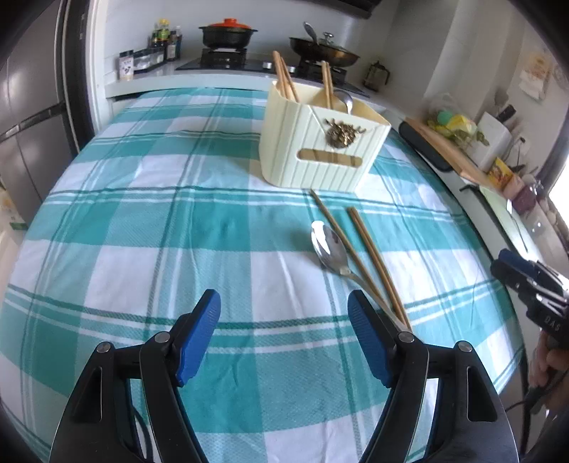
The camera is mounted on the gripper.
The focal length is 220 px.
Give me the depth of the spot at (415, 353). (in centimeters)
6.2 centimeters or so.

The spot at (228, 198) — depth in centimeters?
Depth: 26.8 centimeters.

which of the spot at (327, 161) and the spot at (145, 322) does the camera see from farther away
The spot at (327, 161) is more distant.

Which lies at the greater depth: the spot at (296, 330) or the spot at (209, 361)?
It's the spot at (296, 330).

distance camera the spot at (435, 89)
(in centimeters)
Close to 64.0 centimeters.

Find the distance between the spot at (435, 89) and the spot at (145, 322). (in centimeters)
That's roughly 118.7 centimeters.

